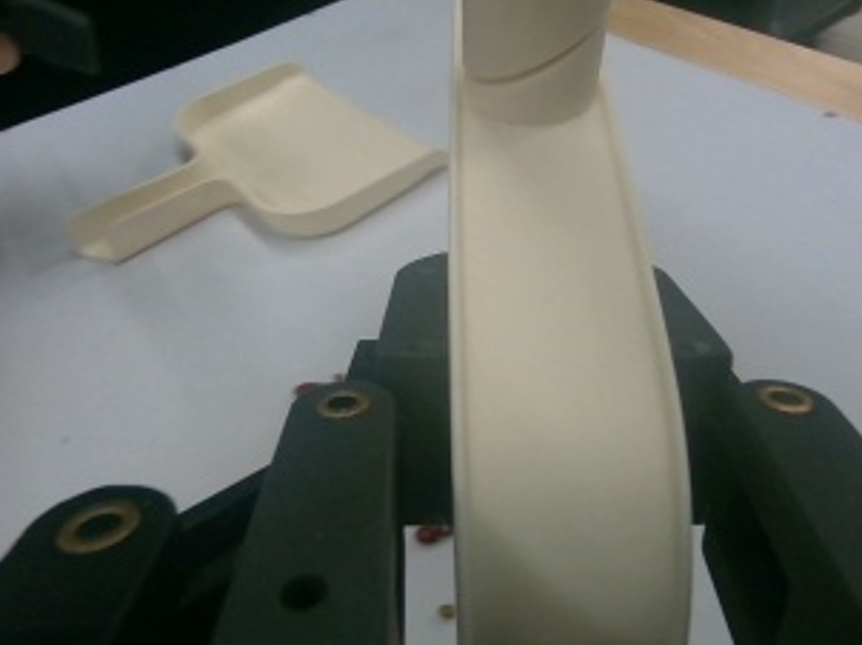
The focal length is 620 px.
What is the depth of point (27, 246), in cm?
34.4
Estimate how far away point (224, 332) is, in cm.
28.4
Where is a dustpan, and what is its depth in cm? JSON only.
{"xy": [298, 158], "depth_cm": 37.3}
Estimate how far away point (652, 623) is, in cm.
6.7
